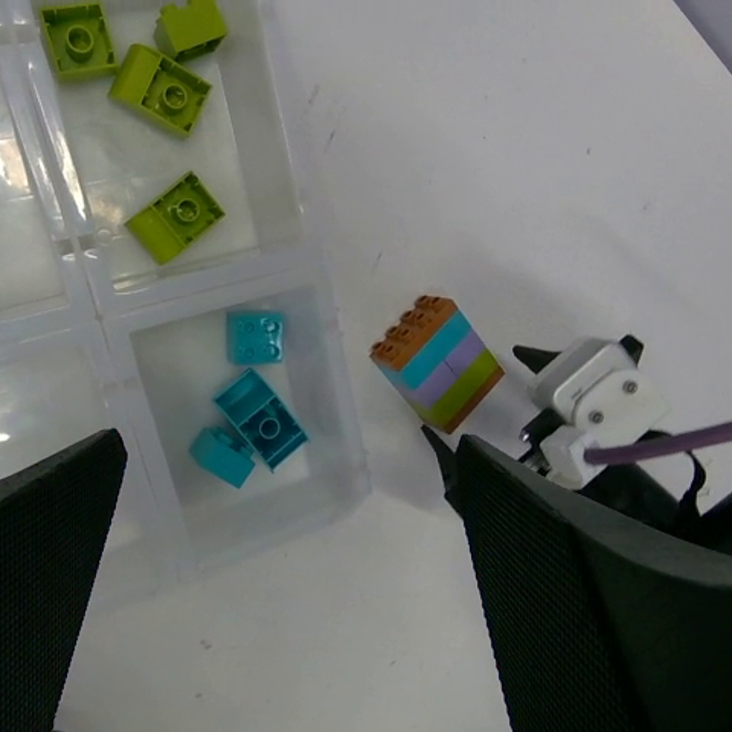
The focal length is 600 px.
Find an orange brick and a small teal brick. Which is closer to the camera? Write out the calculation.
Orange brick: at (420, 324), depth ~ 41.1 cm
Small teal brick: at (218, 453), depth ~ 36.6 cm
Compare the depths: 36.6 < 41.1
Closer to the camera: small teal brick
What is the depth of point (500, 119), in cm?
43.8
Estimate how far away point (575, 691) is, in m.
0.08
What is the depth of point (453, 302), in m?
0.41
